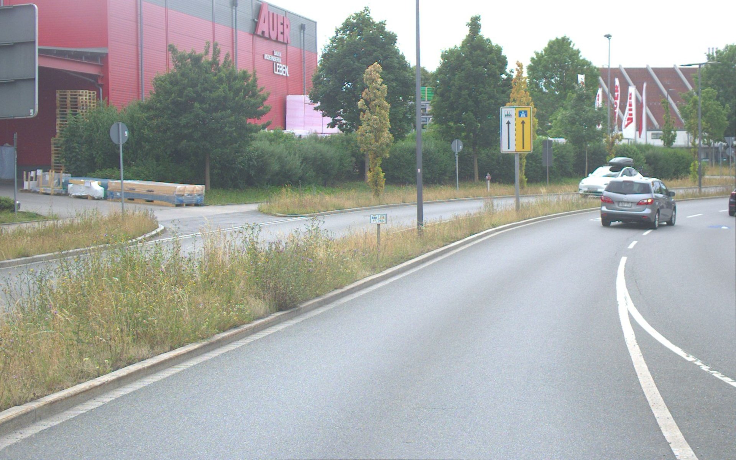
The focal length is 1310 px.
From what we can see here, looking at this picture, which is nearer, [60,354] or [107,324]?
[60,354]

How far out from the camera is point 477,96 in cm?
7541

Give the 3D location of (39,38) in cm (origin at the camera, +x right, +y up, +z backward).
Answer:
(-668, 381, -2690)

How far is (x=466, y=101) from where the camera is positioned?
76.0 metres

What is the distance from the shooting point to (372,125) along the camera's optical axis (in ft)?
221

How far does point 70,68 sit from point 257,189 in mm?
9745

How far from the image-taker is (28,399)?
9.16 meters

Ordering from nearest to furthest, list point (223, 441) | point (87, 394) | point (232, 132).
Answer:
point (223, 441)
point (87, 394)
point (232, 132)

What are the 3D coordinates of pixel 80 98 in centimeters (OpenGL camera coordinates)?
(-1294, 572, -5955)

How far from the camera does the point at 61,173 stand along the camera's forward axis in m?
53.8

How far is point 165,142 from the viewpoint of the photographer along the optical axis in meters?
55.2

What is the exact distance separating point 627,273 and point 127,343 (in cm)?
1564

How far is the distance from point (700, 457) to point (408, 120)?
59107 millimetres

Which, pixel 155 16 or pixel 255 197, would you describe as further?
pixel 155 16

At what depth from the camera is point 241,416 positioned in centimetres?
949

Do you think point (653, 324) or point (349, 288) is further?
point (349, 288)

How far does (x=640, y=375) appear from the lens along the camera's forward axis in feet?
39.9

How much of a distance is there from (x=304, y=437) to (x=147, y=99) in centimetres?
4892

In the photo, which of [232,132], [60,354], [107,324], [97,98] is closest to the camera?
[60,354]

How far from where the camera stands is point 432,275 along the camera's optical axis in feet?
76.0

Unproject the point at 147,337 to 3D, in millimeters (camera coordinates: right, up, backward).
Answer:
(-2095, -1069, -12594)

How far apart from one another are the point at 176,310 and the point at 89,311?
66.6 inches

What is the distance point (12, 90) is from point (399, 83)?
40343 mm
